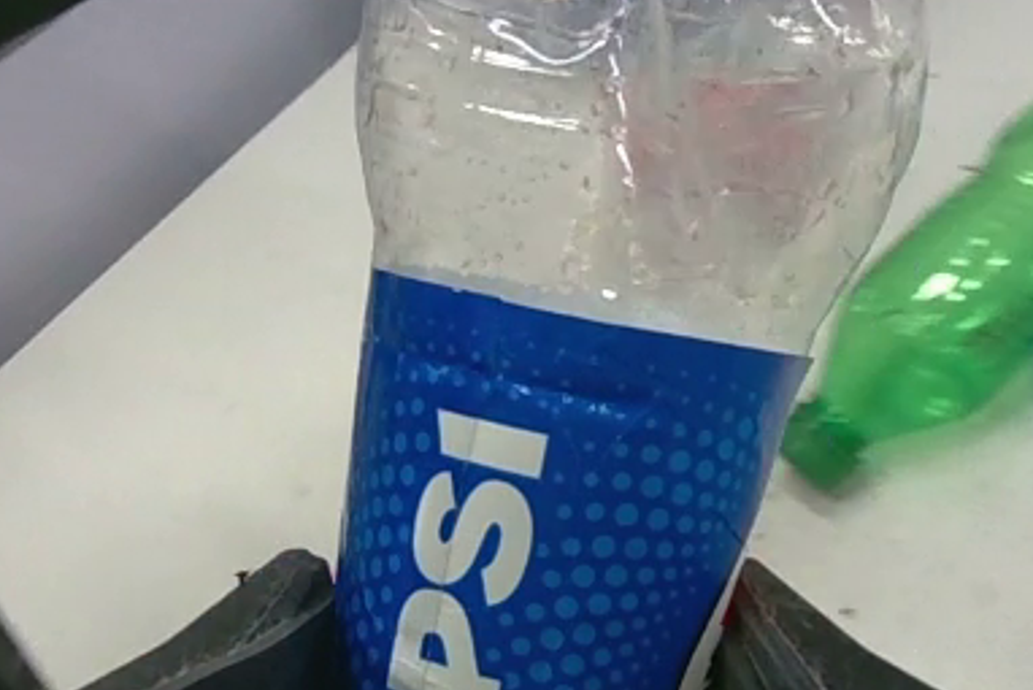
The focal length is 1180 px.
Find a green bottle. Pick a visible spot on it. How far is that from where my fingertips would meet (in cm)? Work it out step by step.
Where the fingertips would meet: pixel (514, 578), depth: about 14.9 cm
Green bottle: pixel (964, 299), depth: about 38.3 cm
Forward = object depth - fingertip depth = 38.3 - 14.9 = 23.4 cm
Right of the fingertips: about 14.2 cm
Down from the fingertips: about -6.2 cm
Straight-line distance = sqrt(forward^2 + right^2 + down^2) = sqrt(23.4^2 + 14.2^2 + (-6.2)^2) = 28.1 cm
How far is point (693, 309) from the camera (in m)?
0.108
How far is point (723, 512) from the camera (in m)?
0.115
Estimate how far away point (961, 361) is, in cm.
38.1
